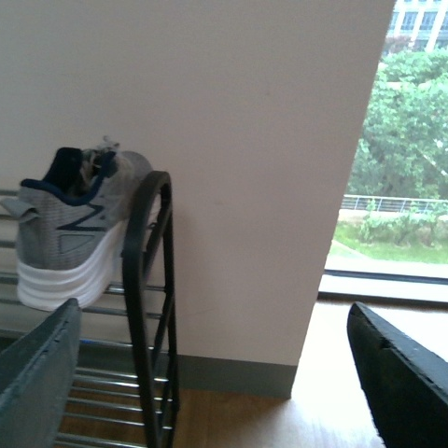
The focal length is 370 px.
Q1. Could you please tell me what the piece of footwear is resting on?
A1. A metal rack

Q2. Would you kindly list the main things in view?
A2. Sneaker, metal rack, wall, window, trees, floor, gripper fingers

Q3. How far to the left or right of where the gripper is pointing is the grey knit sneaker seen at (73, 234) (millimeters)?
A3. left: 106 mm

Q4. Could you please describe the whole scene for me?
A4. A grey sneaker with a thick white sole rests on a black metal rack against a pale wall. To the right, a large window looks out on green trees and part of a building, and bright light falls on the floor. Two dark gripper fingers reach in from the lower corners.

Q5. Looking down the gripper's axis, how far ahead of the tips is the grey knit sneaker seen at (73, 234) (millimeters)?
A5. 204 mm

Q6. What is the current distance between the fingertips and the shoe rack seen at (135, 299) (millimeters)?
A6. 227 mm

